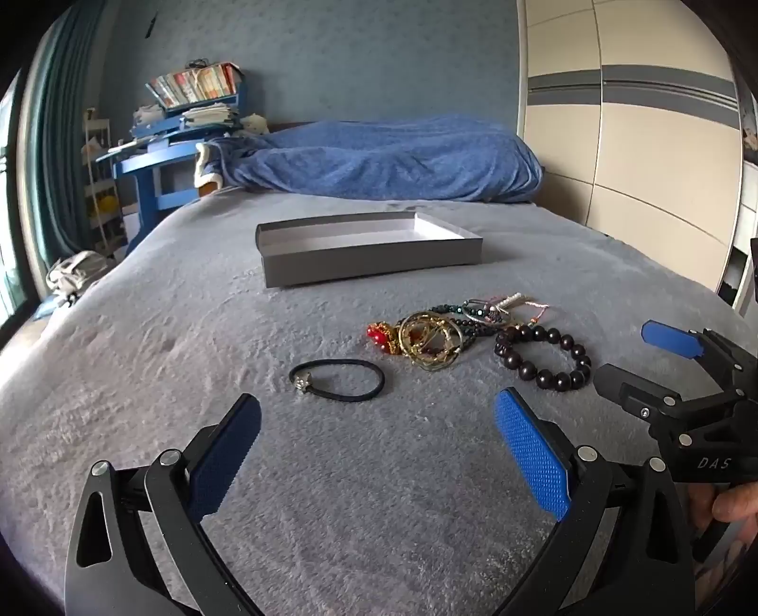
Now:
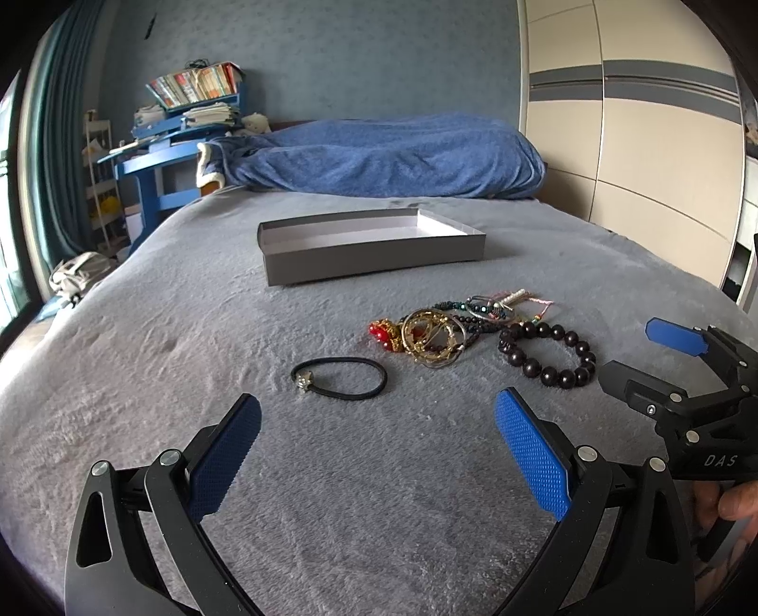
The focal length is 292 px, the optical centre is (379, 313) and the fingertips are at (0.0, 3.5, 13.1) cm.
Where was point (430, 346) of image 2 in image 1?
[427, 349]
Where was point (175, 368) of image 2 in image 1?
[173, 368]
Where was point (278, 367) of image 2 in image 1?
[277, 369]
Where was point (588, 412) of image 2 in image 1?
[583, 416]
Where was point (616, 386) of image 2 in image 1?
[611, 390]
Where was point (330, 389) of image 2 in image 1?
[328, 390]
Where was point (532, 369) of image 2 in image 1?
[528, 372]
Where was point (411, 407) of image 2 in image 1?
[409, 409]
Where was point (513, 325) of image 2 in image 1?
[509, 328]
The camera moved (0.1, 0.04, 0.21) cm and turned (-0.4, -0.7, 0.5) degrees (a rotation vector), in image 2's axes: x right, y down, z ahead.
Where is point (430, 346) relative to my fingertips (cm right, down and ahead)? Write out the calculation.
Same point in image 1: (427, 349)
Lens distortion: small
Without the rotation = (427, 349) rotated by (0.4, 0.7, -0.5) degrees = (431, 347)
Disparity in x = 431 − 430 = 1 px, too small to triangulate
Estimated depth ≈ 21.3 cm
Right of the camera = (x − centre x) × depth / focal length = (430 − 379) × 21.3 / 292 = 3.7 cm
Down from the camera = (y − centre y) × depth / focal length = (346 − 313) × 21.3 / 292 = 2.4 cm
From the fingertips = (right, down, depth) − fingertips = (3.7, 2.4, 21.3) − (0.0, 3.5, 13.1) = (3.7, -1.1, 8.2) cm
Would the fingertips close on that exact spot? no
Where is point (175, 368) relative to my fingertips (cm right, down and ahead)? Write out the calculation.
Same point in image 1: (173, 368)
Lens distortion: too large to triangulate
Estimated depth ≈ 18.1 cm
Right of the camera ≈ -15.6 cm
Down from the camera ≈ 4.2 cm
From the fingertips = (right, down, depth) − fingertips = (-15.6, 4.2, 18.1) − (0.0, 3.5, 13.1) = (-15.6, 0.7, 5.0) cm
Would the fingertips close on that exact spot? no
